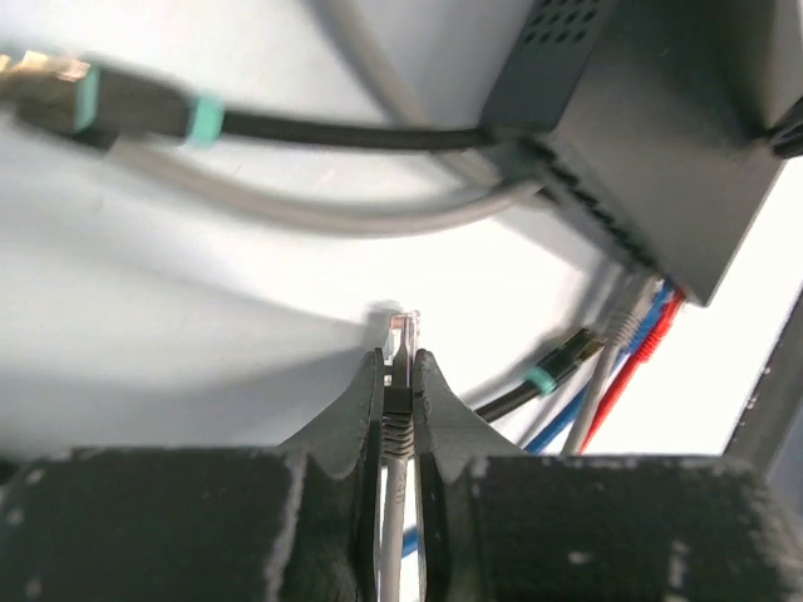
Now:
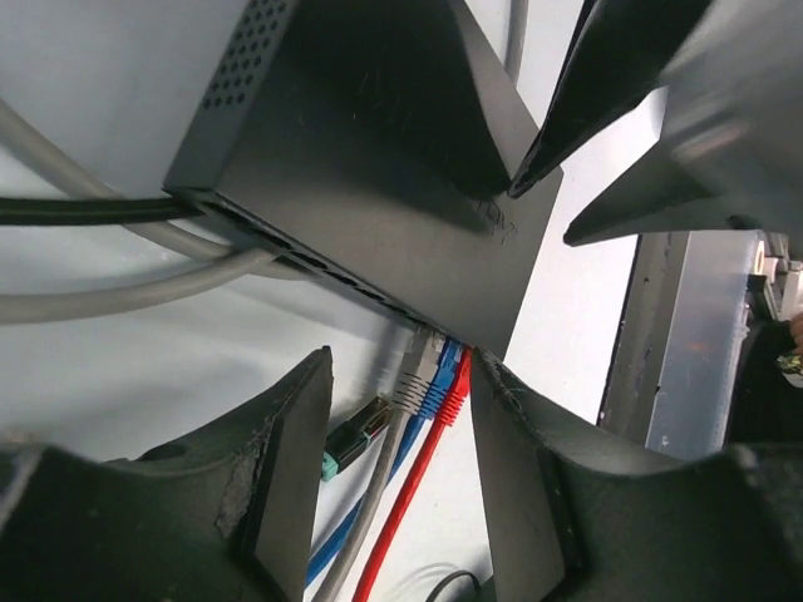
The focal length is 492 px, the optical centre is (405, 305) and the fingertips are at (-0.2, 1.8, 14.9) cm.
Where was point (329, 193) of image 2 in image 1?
[627, 133]
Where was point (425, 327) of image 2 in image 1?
[649, 266]
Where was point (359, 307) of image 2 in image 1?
[584, 240]
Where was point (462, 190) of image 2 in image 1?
[723, 134]
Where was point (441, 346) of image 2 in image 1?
[660, 286]
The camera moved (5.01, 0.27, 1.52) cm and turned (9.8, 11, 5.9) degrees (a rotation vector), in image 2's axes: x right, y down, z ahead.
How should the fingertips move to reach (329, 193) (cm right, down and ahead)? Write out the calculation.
Match in image 1: (627, 133)
Lens distortion: small
Without the rotation = (627, 133) rotated by (-9.8, -11, -5.9) degrees = (502, 215)
Disparity in x = 502 - 329 = 173 px
Pixels from centre = 502 - 405 = 97 px
Depth = (focal length * move right - pixels from centre * move ahead) / disparity = (492 * 5.01 - 97 * 1.52) / 173 = (2464.92 - 147.44) / 173 = 2317.48 / 173 = 13.4 cm
Right of the camera = (x - centre x) * depth / focal length = (329 - 405) * 13.4 / 492 = -2.1 cm
Down from the camera = (y - centre y) * depth / focal length = (193 - 305) * 13.4 / 492 = -3.1 cm
Offset = (right, down, depth) - fingertips = (-2.1, -3.1, 13.4) - (-0.2, 1.8, 14.9) = (-1.9, -4.9, -1.5) cm
Would closing now pinch that exact spot? no
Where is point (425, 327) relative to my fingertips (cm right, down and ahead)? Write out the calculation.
Match in image 1: (649, 266)
Lens distortion: small
Without the rotation = (649, 266) rotated by (-9.8, -11, -5.9) degrees = (539, 332)
Disparity in x = 539 - 425 = 114 px
Pixels from centre = 539 - 405 = 134 px
Depth = (focal length * move right - pixels from centre * move ahead) / disparity = (492 * 5.01 - 134 * 1.52) / 114 = (2464.92 - 203.68) / 114 = 2261.24 / 114 = 19.8 cm
Right of the camera = (x - centre x) * depth / focal length = (425 - 405) * 19.8 / 492 = 0.8 cm
Down from the camera = (y - centre y) * depth / focal length = (327 - 305) * 19.8 / 492 = 0.9 cm
Offset = (right, down, depth) - fingertips = (0.8, 0.9, 19.8) - (-0.2, 1.8, 14.9) = (1.0, -0.9, 4.9) cm
Would closing now pinch that exact spot? no
